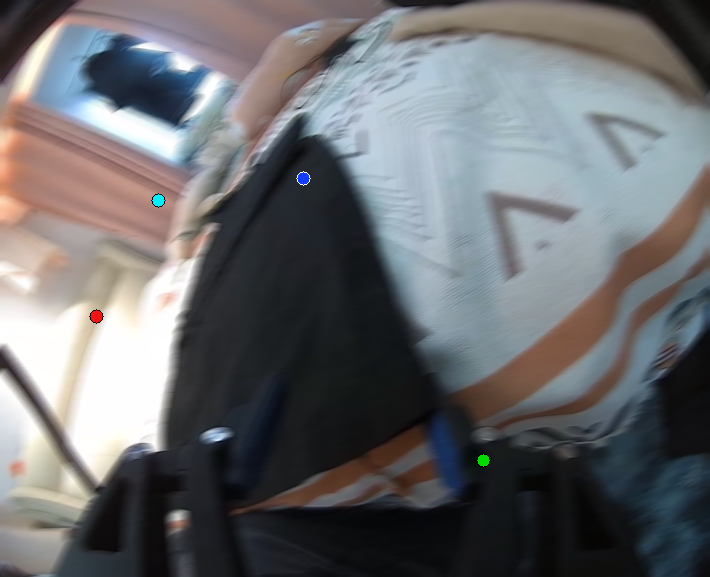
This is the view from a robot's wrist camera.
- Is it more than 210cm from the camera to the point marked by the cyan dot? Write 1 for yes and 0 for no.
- 0
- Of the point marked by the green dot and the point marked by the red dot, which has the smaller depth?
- The point marked by the green dot
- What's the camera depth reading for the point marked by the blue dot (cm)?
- 32.8cm
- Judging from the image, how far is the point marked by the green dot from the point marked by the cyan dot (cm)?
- 201.1cm
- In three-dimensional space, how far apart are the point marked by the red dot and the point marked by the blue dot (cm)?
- 169.3cm
